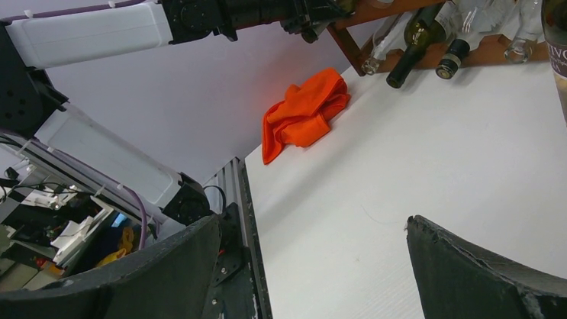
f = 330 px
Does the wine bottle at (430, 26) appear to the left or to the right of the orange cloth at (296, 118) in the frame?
right
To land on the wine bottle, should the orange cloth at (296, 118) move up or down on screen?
up
